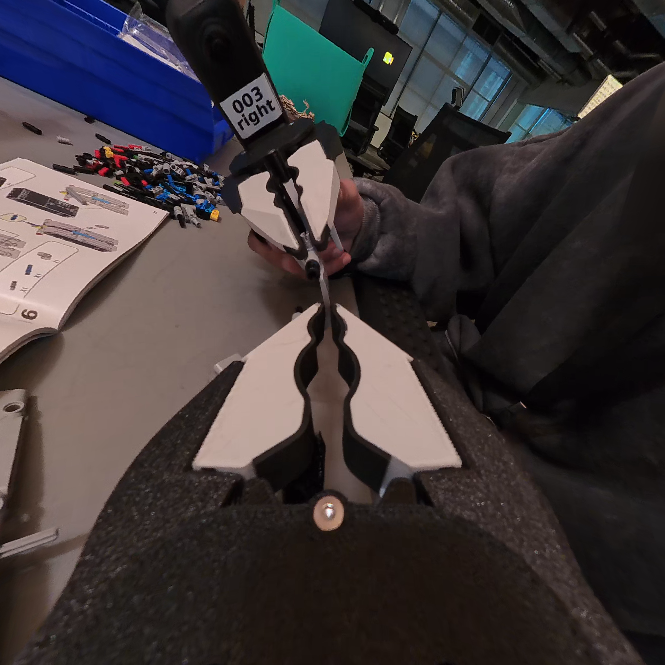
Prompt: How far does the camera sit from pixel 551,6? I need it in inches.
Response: About 141.0 inches

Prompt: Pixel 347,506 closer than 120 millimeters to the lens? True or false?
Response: True

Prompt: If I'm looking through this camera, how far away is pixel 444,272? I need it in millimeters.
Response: About 385 millimeters

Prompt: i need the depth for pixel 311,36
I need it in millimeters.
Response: About 1026 millimeters

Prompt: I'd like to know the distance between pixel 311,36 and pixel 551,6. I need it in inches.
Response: About 194.7 inches

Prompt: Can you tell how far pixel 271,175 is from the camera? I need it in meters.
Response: About 0.187 meters

